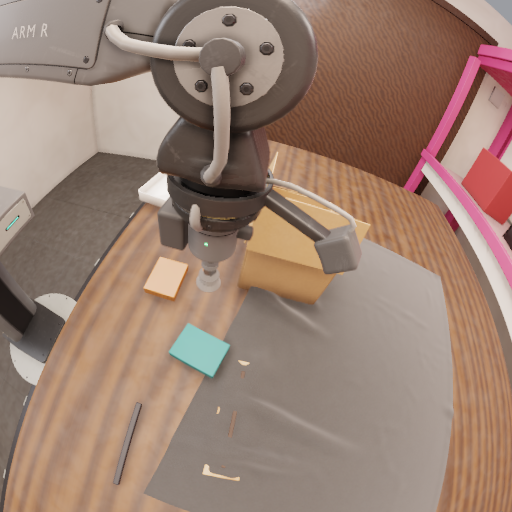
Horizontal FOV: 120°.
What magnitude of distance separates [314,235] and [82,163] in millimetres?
2707

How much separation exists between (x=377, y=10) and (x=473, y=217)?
146.6 cm

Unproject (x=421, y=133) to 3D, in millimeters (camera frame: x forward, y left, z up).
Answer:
(1448, -1311, 970)

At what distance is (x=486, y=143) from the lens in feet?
4.352

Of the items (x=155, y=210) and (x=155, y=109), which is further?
(x=155, y=109)

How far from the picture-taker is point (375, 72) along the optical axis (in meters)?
1.224

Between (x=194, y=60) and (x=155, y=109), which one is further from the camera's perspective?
(x=155, y=109)

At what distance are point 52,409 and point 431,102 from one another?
242.3cm

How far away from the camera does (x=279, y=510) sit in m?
0.243

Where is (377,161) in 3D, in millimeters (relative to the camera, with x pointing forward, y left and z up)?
(1730, -999, 777)

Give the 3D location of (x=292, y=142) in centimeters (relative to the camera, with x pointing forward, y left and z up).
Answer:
(177.2, -28.9, 89.8)

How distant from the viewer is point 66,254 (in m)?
1.254

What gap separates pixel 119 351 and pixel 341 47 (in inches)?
76.99

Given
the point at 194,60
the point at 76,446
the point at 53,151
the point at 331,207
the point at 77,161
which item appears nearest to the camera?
the point at 194,60

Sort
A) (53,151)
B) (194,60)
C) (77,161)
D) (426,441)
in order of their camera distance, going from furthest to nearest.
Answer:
(77,161) → (53,151) → (426,441) → (194,60)

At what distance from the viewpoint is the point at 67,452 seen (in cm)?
22.4

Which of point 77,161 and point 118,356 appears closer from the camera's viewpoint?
point 118,356

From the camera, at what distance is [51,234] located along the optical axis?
51.86 inches

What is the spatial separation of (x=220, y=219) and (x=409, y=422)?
1.888ft

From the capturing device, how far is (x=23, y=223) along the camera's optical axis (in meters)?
0.397

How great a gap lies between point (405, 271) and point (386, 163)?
1.444 metres

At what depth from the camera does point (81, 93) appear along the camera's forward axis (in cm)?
148.3

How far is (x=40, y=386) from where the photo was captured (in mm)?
280
